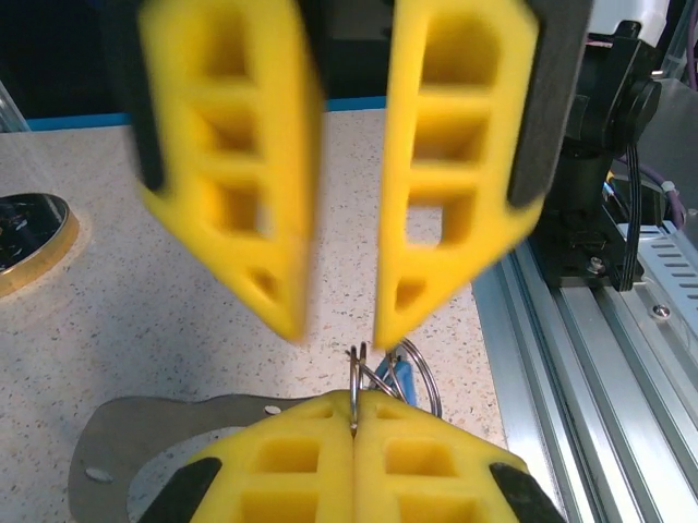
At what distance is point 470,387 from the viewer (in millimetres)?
263

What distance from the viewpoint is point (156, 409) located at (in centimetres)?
27.1

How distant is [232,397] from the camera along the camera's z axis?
0.895 feet

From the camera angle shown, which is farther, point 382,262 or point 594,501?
point 594,501

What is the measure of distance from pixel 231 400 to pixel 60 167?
17.83 inches

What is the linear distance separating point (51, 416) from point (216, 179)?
0.291 metres

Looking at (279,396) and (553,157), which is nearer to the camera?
(553,157)

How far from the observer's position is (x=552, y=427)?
0.800 ft

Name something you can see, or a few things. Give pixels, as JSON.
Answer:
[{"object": "blue key", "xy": [402, 379]}]

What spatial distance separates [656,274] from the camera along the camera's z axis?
31.7 centimetres

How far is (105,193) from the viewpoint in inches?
18.97

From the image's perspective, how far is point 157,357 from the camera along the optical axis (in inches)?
11.86

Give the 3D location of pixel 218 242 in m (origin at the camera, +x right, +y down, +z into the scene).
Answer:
(-0.022, -0.003, 0.070)

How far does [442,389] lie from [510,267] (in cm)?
13.1

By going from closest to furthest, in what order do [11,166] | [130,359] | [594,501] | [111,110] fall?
[594,501]
[130,359]
[11,166]
[111,110]

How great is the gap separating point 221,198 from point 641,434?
267 mm

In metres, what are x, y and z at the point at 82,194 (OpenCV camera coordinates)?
(-0.307, -0.076, 0.484)

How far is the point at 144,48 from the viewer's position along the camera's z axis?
59mm
